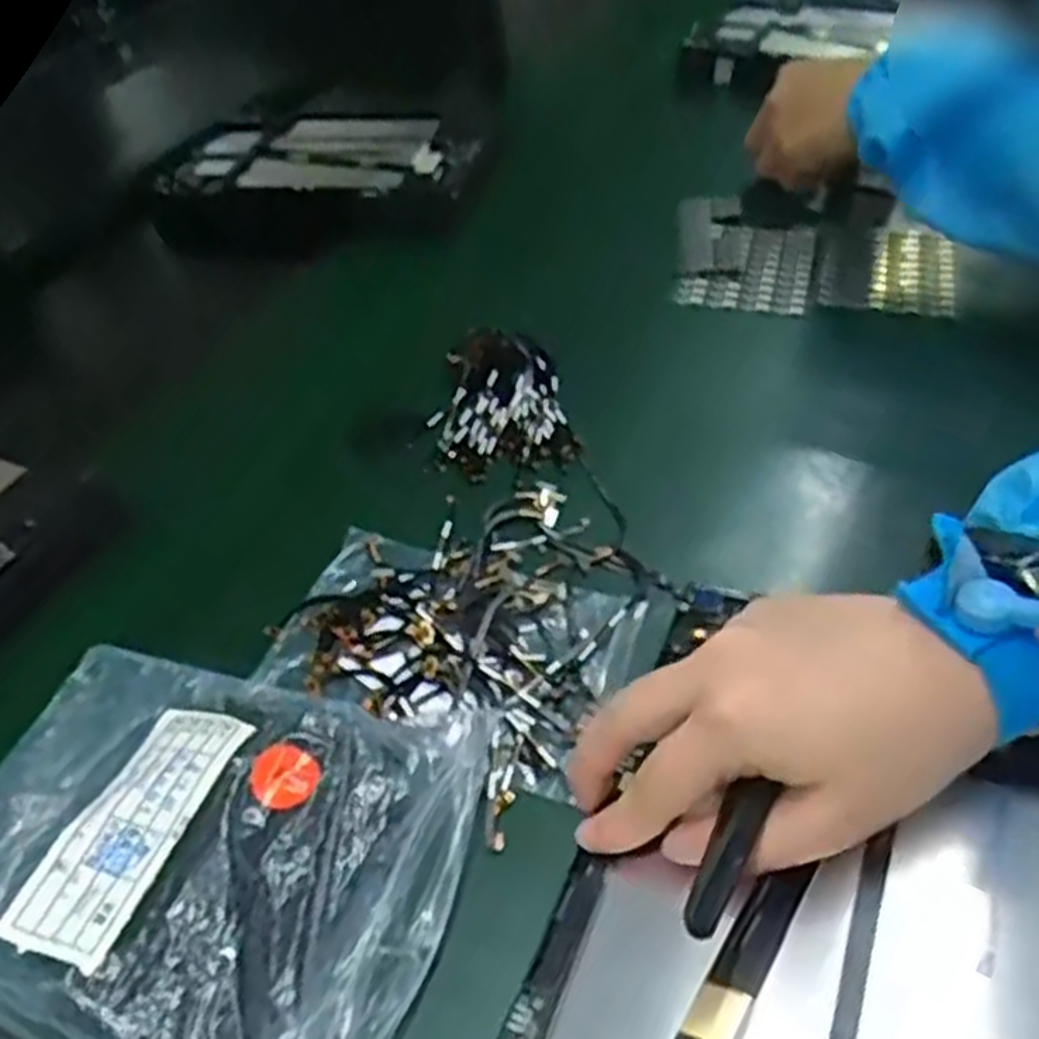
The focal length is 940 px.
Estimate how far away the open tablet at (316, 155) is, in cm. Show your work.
Opposite edges: (169, 155), (477, 155)
Physical span: about 24.0 cm
Span in the image = 477 - 169 = 308 px
Distance from the camera = focal length * physical span / span in the image = 940 * 24.0 / 308 = 73.2 cm
